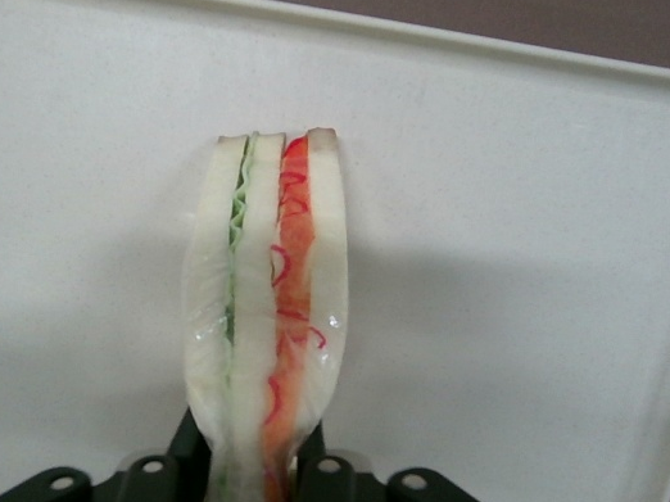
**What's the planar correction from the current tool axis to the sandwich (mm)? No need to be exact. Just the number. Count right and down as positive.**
5, -37

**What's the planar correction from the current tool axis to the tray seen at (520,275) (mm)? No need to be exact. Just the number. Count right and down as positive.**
109, -40

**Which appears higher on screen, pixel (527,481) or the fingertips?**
the fingertips

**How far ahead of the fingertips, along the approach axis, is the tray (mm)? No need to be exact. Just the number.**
55

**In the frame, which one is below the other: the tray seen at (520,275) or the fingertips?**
the fingertips

